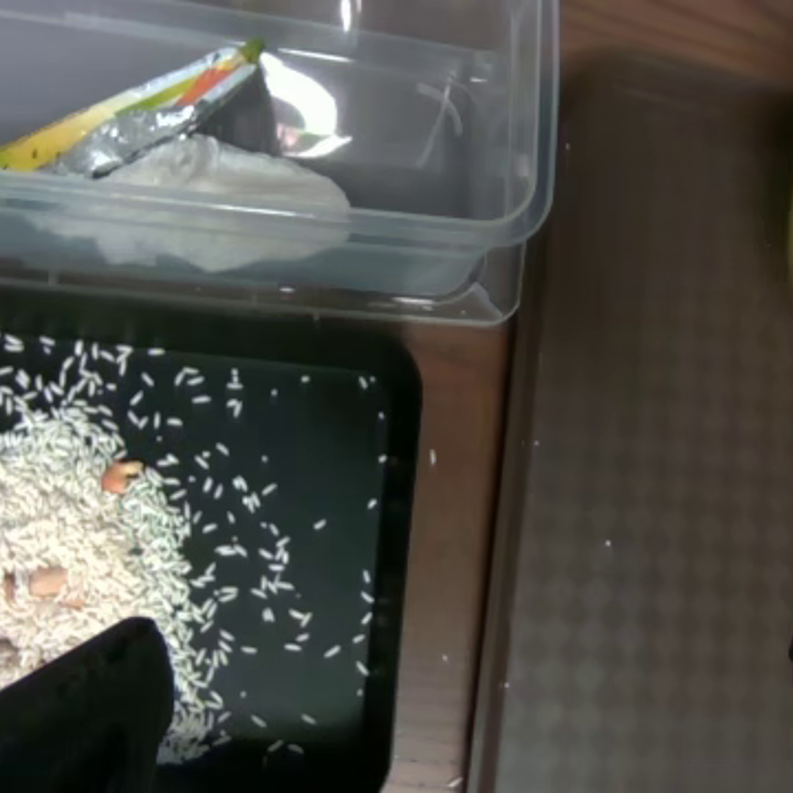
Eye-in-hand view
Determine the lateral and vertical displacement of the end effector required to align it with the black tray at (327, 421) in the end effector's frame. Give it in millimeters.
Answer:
You'd move 66 mm to the left and 76 mm down.
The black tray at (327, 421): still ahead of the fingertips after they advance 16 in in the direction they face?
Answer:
No
